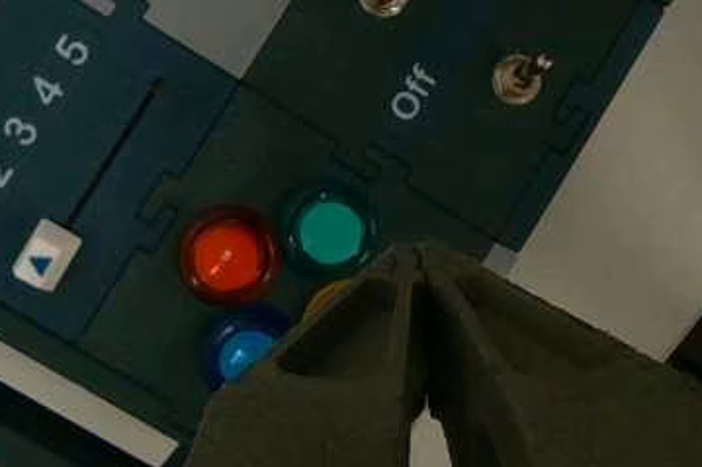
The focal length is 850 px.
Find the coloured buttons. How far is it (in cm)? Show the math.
Position in the image: (231, 256)
Opposite edges: (180, 257), (280, 257)
Apparent size = 280 - 180 = 100 px
True size: about 3.1 cm
Distance from the camera = focal length * true size / apparent size = 850 * 3.1 / 100 = 26.4 cm
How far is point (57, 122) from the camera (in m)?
0.27
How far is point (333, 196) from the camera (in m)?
0.27
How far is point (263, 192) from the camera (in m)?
0.28
